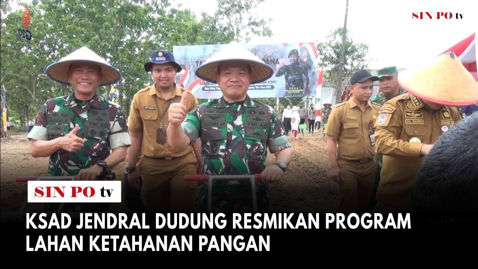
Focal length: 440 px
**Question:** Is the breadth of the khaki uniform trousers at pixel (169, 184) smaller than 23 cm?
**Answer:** No

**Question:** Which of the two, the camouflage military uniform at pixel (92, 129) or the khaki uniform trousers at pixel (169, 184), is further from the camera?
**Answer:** The khaki uniform trousers is the farther one.

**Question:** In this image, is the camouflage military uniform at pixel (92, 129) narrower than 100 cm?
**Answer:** Yes

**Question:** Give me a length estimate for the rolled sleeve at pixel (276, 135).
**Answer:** My estimate is 24 cm.

